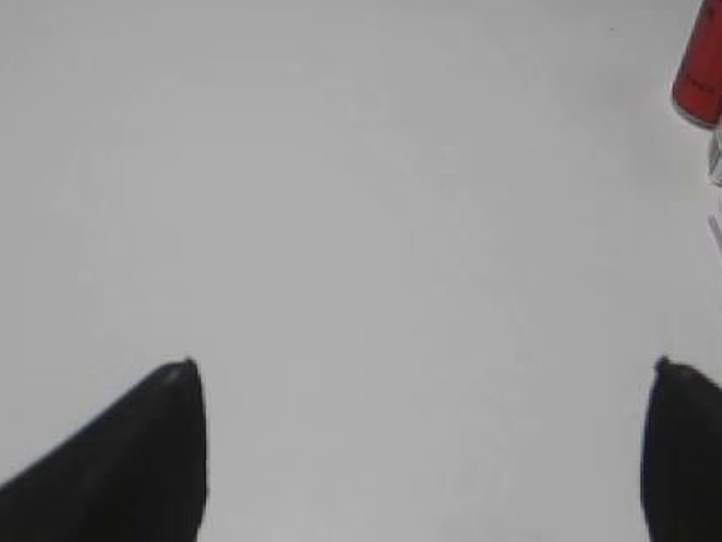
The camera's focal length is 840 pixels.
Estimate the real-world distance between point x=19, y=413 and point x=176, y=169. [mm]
Around 167 mm.
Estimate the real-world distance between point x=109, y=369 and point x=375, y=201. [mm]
Around 167 mm.
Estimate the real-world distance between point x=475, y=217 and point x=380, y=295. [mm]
Around 79 mm.
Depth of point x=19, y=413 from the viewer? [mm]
Around 385 mm.
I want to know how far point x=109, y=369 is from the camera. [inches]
Around 15.8 in.
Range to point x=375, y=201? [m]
Around 0.476 m.
